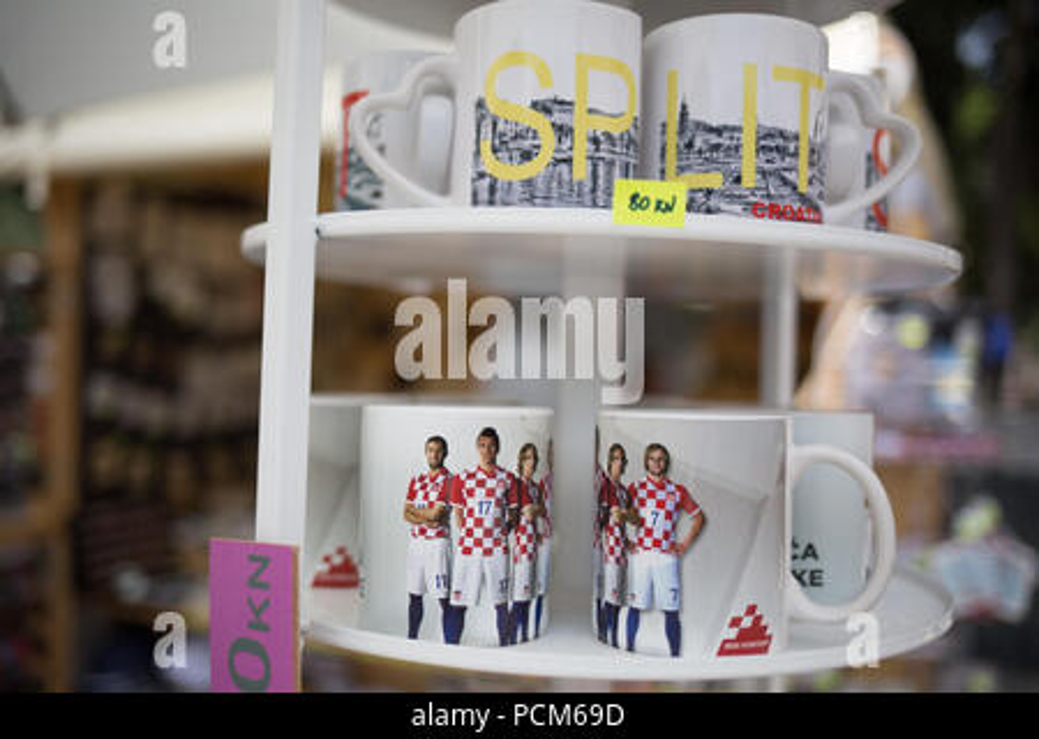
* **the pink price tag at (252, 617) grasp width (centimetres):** 3.4
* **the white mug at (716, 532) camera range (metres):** 0.578
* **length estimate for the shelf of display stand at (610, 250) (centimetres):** 30.4
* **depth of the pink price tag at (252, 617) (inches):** 22.7
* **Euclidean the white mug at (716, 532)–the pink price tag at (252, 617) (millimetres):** 189
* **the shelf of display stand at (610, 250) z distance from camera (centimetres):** 60.8
